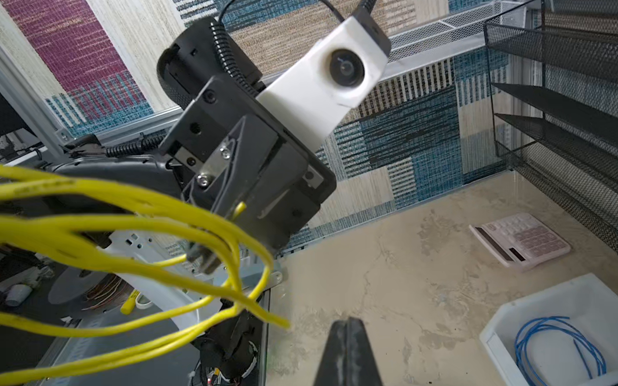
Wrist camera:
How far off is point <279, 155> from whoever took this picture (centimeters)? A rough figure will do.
17 cm
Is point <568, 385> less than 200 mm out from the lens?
no
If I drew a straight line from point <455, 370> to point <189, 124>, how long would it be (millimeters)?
495 mm
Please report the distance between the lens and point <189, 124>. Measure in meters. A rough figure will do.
0.19 m
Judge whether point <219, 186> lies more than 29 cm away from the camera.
no
